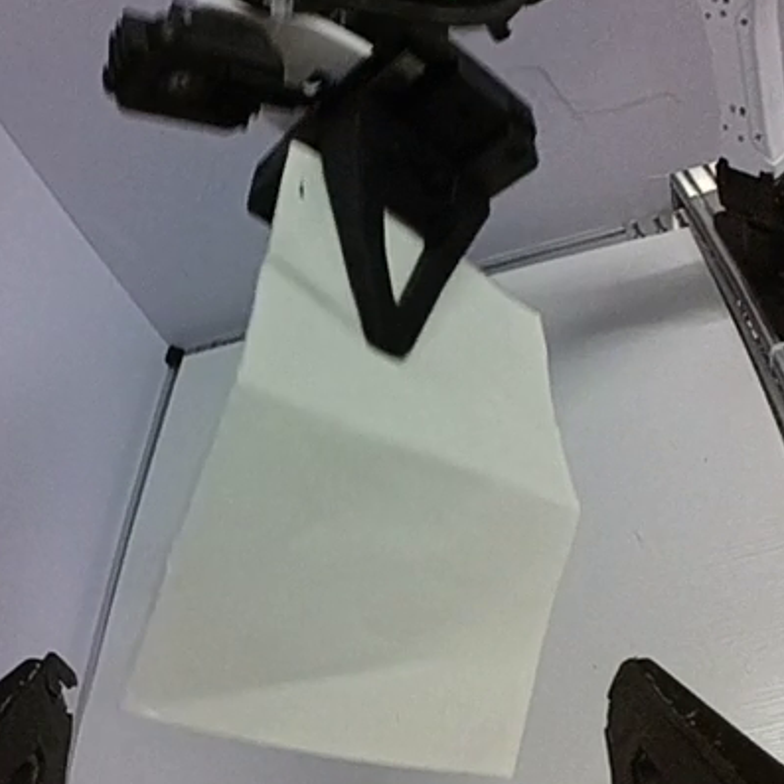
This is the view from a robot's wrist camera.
Advance the TCP 34 mm along its approach direction: would it remain short of the envelope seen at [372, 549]? Write 1 for yes and 0 for no. 1
Determine whether the gripper is lined up with the envelope to a tolerance of 20 mm. Write 1 for yes and 0 for no. 0
